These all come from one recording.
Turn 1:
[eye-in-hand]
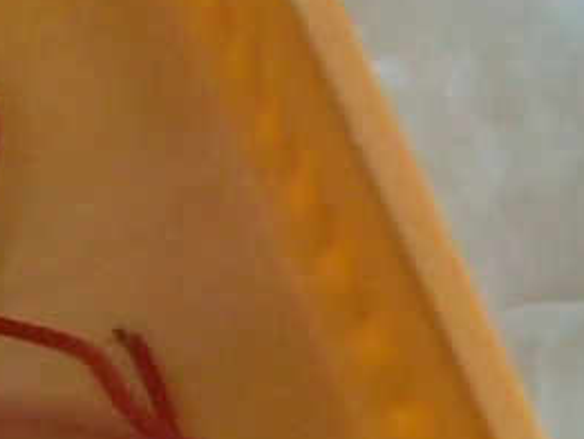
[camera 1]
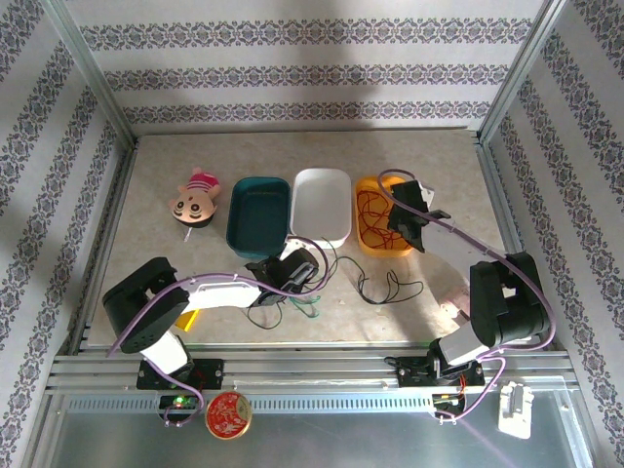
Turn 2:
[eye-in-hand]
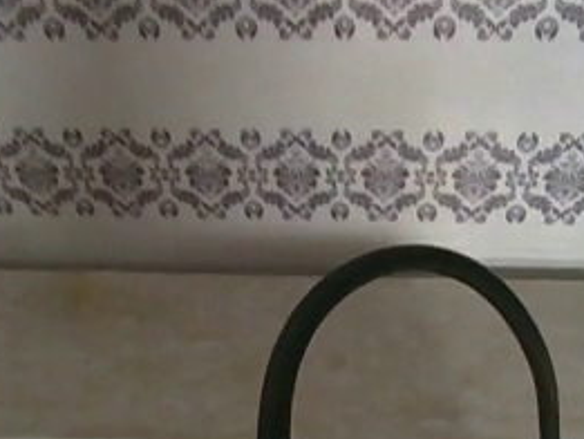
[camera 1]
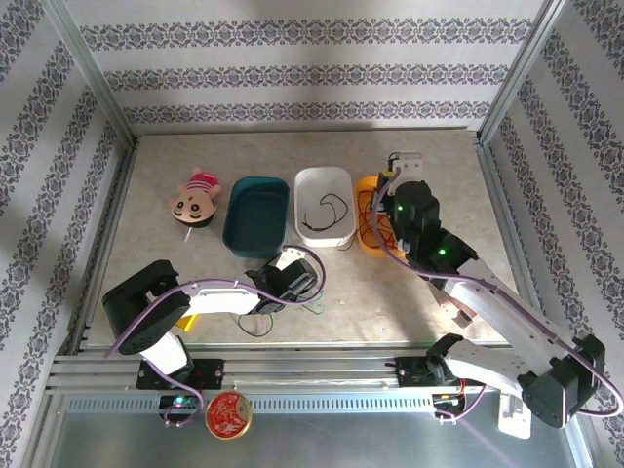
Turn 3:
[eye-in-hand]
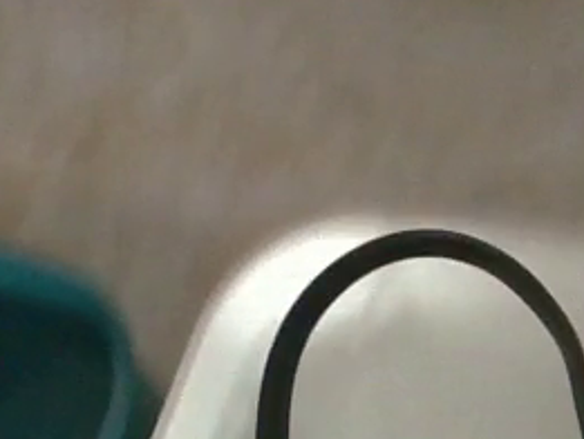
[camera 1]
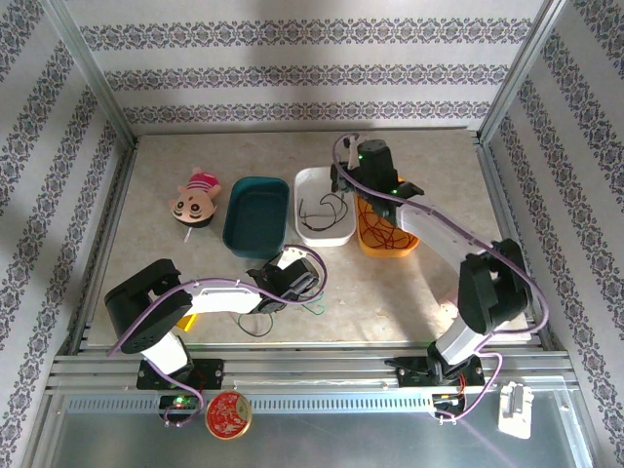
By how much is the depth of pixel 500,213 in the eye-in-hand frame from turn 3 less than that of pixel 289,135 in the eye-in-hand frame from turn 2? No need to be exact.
24 cm
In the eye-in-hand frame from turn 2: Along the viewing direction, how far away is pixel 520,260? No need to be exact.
Approximately 63 cm
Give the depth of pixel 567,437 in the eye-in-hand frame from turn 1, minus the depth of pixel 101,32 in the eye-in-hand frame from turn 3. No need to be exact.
-31 cm
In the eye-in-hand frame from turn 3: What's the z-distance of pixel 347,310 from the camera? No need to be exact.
Approximately 31 cm
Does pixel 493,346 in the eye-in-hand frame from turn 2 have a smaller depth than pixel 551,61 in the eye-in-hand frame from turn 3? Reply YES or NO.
NO
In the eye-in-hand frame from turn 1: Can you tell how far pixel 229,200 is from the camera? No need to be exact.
Approximately 17 cm
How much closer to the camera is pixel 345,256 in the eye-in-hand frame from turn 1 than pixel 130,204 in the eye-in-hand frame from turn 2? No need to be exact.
46 cm
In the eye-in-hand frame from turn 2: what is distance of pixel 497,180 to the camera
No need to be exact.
Approximately 59 cm
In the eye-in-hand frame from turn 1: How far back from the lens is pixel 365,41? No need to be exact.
Approximately 18 cm
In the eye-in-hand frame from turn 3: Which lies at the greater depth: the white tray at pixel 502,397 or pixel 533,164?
Pixel 533,164
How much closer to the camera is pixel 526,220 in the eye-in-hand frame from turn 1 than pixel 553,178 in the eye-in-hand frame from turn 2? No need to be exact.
41 cm
